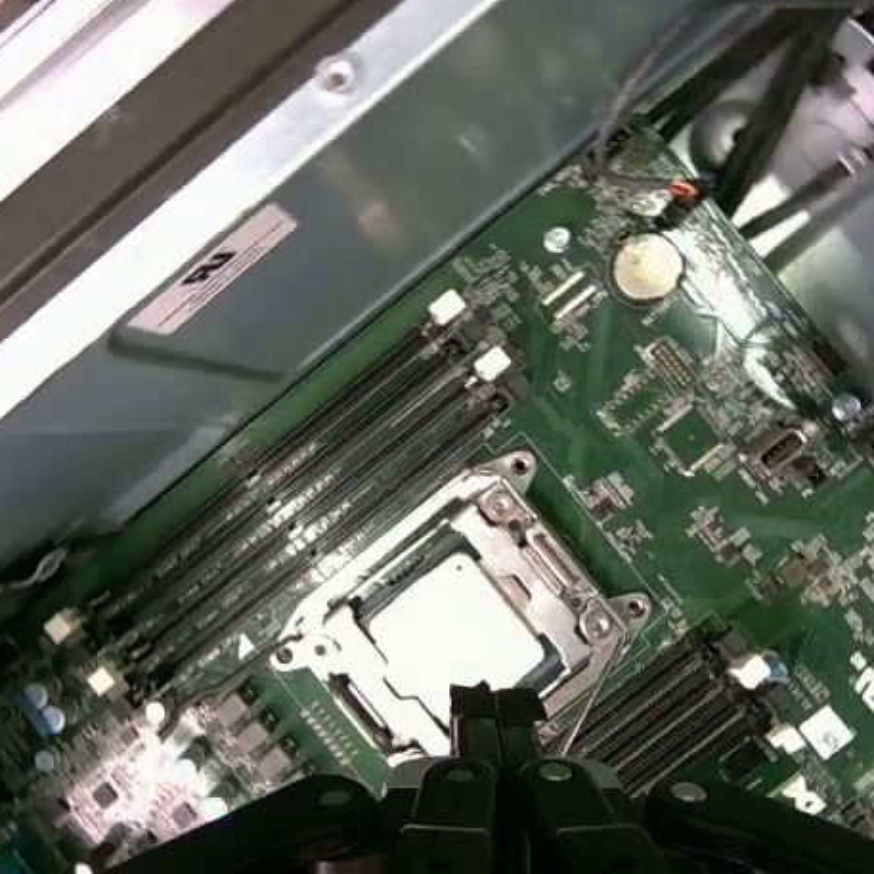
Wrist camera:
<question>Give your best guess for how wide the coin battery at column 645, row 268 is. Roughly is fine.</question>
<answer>Looks like 2 centimeters.</answer>
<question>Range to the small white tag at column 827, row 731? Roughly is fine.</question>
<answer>The camera is 23 centimeters from the small white tag at column 827, row 731.</answer>
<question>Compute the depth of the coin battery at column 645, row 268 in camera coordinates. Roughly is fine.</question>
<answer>The camera is 22 centimeters from the coin battery at column 645, row 268.</answer>
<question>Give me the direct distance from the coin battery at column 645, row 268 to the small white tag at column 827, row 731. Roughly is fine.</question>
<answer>My estimate is 15 centimeters.</answer>
